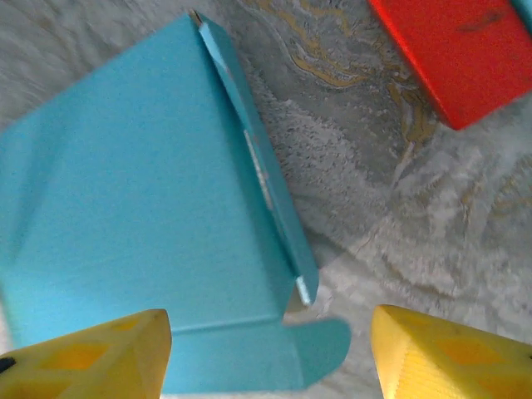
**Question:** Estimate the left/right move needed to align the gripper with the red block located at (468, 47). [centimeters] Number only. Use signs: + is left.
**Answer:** -6.3

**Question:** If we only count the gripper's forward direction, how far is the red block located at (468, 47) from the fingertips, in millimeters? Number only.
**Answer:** 43

